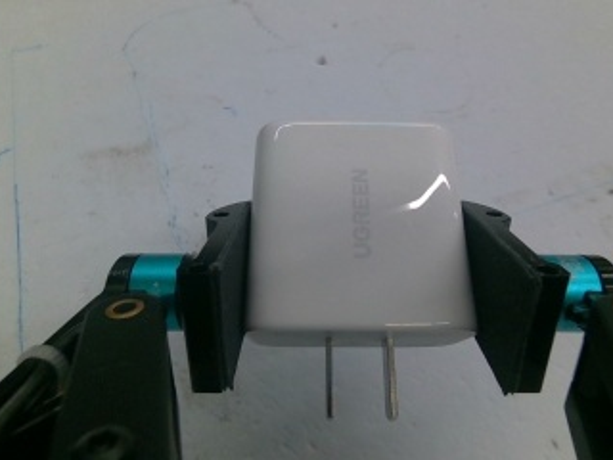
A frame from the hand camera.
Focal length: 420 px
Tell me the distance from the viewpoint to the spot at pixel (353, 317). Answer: 8.5 cm
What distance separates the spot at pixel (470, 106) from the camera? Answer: 20.5 cm
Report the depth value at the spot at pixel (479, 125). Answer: 19.9 cm
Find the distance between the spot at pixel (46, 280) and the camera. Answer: 14.4 cm
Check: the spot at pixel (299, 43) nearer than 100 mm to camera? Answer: no
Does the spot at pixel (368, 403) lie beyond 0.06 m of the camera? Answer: yes
